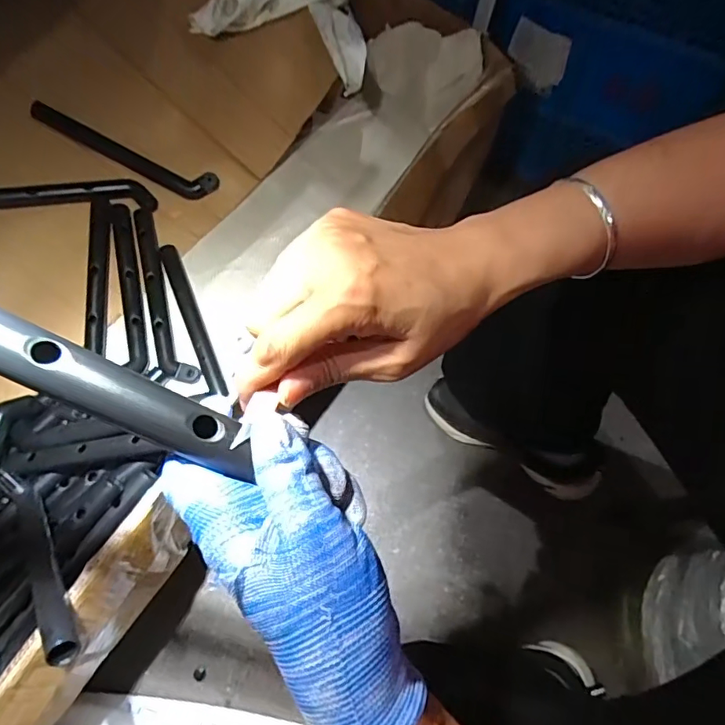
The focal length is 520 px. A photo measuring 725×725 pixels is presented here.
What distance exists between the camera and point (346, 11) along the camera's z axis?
707mm

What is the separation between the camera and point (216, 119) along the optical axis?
754mm

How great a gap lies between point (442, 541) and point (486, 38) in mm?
666

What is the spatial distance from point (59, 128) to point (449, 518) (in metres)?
0.777

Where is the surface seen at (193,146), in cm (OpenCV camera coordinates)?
(-25.1, -32.1, 76.5)

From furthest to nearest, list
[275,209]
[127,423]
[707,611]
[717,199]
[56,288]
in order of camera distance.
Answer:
1. [275,209]
2. [56,288]
3. [707,611]
4. [717,199]
5. [127,423]

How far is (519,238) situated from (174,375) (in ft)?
1.633

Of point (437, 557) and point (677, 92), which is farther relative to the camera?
point (677, 92)

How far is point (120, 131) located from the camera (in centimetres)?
73.4

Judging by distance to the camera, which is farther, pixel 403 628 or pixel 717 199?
pixel 403 628

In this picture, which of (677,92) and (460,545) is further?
(677,92)

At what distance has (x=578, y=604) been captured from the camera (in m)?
0.678

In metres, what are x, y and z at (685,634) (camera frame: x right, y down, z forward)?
(0.333, 0.281, 0.532)

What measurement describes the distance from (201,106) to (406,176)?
0.355 meters

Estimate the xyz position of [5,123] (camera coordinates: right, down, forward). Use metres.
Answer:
(-0.486, -0.325, 0.702)

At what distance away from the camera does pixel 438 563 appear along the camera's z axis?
70.9cm

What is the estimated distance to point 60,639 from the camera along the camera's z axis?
14.81 inches

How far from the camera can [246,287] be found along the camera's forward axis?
0.702 metres

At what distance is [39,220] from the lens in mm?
679

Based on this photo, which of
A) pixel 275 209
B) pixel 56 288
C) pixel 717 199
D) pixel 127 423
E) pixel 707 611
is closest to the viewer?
pixel 127 423

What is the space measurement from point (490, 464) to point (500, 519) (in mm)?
76

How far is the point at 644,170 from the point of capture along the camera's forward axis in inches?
10.99

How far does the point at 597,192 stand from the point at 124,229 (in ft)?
2.030
